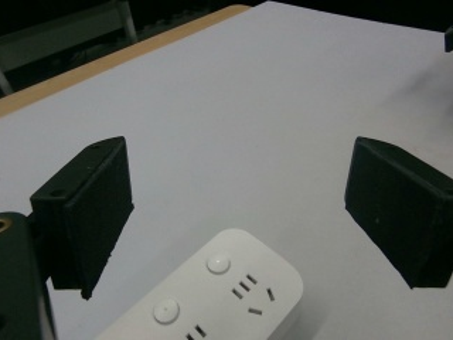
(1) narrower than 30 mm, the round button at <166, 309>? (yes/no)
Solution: yes
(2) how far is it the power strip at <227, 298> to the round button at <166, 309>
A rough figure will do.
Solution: approx. 36 mm
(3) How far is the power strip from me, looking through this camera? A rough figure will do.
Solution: approx. 181 mm
